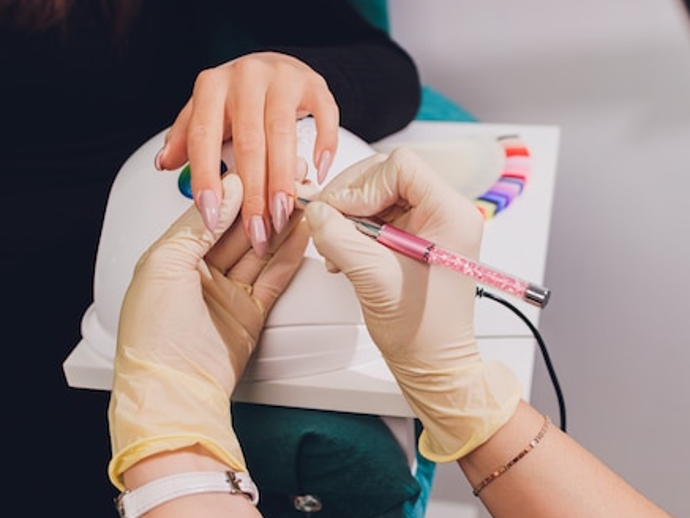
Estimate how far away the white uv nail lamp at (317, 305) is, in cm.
53.9
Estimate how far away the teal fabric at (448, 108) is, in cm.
90.7
